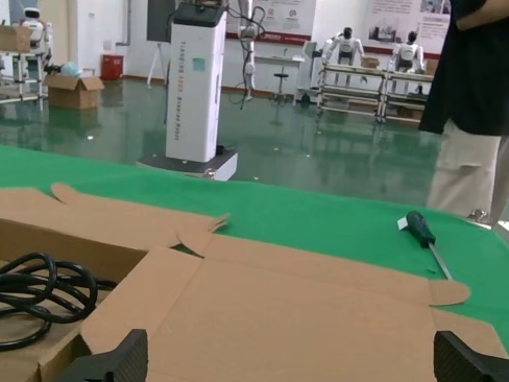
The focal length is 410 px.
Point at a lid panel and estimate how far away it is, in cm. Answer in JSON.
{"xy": [289, 314], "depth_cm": 36.9}
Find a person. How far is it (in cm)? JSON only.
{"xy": [508, 64], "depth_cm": 129.2}
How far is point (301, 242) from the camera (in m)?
0.610
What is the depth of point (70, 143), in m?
3.553
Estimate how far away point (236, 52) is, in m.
5.906
